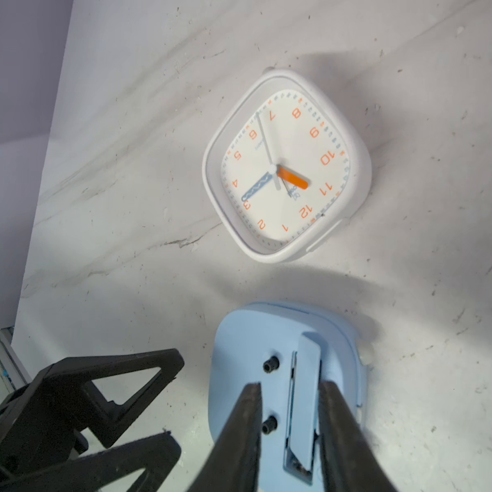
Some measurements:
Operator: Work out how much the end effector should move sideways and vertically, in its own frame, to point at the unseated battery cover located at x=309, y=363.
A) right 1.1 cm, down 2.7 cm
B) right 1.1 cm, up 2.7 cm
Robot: A
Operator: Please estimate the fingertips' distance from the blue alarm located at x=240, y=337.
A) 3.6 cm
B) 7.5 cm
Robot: B
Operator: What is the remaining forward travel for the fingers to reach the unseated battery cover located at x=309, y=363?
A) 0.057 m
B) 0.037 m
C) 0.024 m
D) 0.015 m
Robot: B
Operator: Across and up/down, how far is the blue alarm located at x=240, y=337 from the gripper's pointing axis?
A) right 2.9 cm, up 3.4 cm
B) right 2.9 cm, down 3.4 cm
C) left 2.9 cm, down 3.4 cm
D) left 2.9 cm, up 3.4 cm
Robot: C
